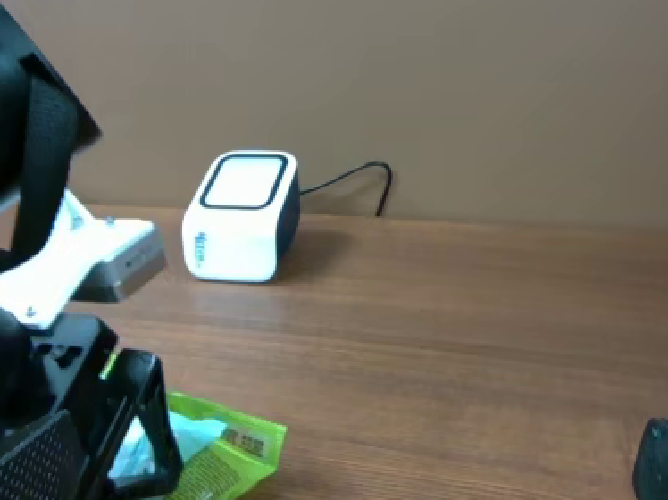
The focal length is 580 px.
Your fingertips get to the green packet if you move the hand 67 mm to the left, 159 mm down and 144 mm forward.
